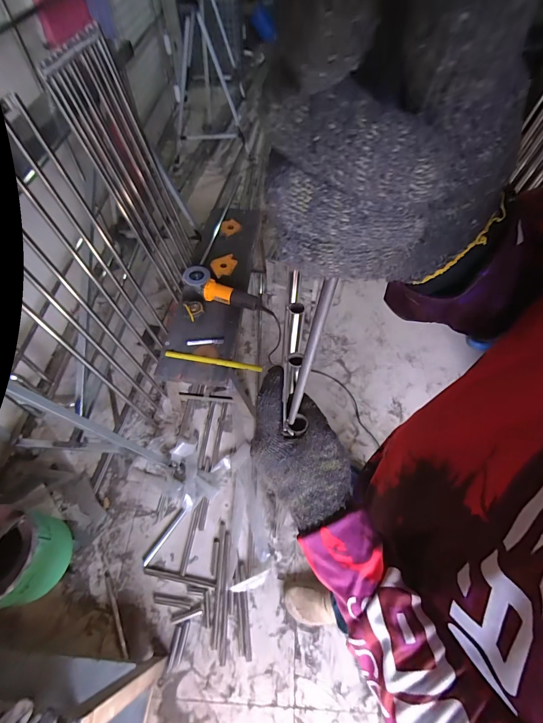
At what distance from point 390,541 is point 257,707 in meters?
1.02

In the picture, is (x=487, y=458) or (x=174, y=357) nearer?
(x=487, y=458)

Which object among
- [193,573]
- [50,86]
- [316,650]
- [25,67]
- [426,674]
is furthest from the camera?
[25,67]

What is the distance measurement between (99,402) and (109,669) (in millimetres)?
898

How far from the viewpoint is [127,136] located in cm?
117.9

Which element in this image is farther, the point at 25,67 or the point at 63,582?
the point at 25,67

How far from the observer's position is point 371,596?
24.9cm

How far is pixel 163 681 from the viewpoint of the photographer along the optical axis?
0.95 metres

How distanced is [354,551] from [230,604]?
1023mm

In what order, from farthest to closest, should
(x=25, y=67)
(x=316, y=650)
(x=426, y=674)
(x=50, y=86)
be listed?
(x=25, y=67)
(x=316, y=650)
(x=50, y=86)
(x=426, y=674)

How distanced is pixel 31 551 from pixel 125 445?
0.34 m

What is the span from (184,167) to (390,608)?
271.7 cm

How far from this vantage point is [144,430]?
4.450 feet

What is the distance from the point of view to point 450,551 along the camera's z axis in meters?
0.23

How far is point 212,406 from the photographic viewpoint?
144.2 cm

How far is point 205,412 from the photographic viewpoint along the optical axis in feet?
4.66

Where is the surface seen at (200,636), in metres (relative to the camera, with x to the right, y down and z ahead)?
(-0.216, 0.840, 1.001)

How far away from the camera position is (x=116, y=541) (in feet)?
3.76

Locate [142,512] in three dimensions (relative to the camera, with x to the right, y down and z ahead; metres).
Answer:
(-0.469, 0.550, 1.192)

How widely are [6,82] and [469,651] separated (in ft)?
6.58

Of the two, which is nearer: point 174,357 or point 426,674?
point 426,674

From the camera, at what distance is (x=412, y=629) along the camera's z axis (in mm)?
237

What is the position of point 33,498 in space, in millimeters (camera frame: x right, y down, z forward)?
(-878, 505, 1211)
